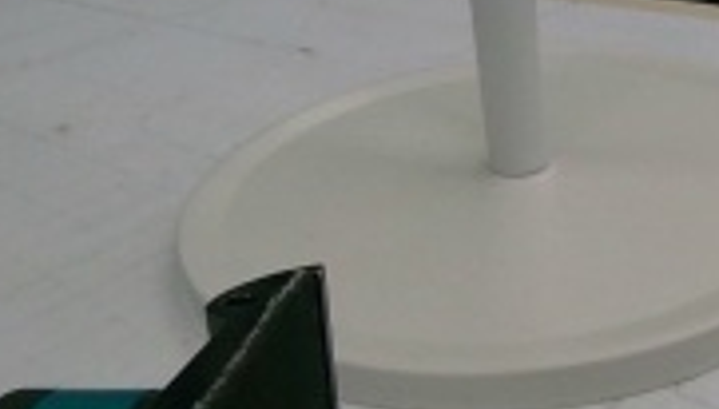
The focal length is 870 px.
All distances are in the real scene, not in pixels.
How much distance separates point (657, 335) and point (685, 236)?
0.142 feet

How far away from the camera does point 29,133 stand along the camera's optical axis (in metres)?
0.406

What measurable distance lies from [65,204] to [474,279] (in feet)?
0.570

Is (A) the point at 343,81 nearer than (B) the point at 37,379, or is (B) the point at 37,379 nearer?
(B) the point at 37,379

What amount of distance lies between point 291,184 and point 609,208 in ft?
0.342

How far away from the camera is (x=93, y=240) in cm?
30.2

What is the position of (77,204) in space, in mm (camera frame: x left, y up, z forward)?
(95, -1, 330)

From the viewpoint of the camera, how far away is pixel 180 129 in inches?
15.04

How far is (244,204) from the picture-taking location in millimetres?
280

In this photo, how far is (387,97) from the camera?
0.345 metres

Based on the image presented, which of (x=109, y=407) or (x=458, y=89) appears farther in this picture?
(x=458, y=89)

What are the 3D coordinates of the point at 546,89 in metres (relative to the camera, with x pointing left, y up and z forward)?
(-0.070, 0.044, 0.324)

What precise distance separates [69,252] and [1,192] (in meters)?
0.068

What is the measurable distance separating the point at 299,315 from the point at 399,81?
10.82 inches

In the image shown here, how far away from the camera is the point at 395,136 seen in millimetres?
309

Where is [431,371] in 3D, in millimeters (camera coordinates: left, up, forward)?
(-16, -37, 189)

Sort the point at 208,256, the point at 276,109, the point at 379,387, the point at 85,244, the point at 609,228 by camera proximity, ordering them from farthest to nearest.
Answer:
the point at 276,109, the point at 85,244, the point at 208,256, the point at 609,228, the point at 379,387

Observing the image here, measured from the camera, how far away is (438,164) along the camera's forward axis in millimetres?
284

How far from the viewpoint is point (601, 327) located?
188 millimetres

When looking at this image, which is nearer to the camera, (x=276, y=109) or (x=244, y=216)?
(x=244, y=216)

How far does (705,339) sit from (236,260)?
0.129m

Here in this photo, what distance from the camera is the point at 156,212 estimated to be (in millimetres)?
313

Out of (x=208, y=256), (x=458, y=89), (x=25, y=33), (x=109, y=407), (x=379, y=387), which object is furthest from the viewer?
(x=25, y=33)
